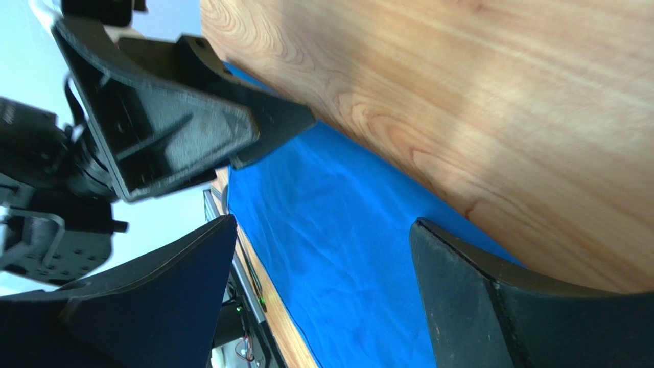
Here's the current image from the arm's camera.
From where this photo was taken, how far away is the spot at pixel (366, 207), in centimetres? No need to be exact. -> 20 cm
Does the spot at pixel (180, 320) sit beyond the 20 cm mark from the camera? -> no
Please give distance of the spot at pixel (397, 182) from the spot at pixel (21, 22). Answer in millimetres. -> 582 mm
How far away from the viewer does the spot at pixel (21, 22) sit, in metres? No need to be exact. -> 0.46 m
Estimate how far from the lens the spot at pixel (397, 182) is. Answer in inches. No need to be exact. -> 7 in
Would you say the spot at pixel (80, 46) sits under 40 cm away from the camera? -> yes
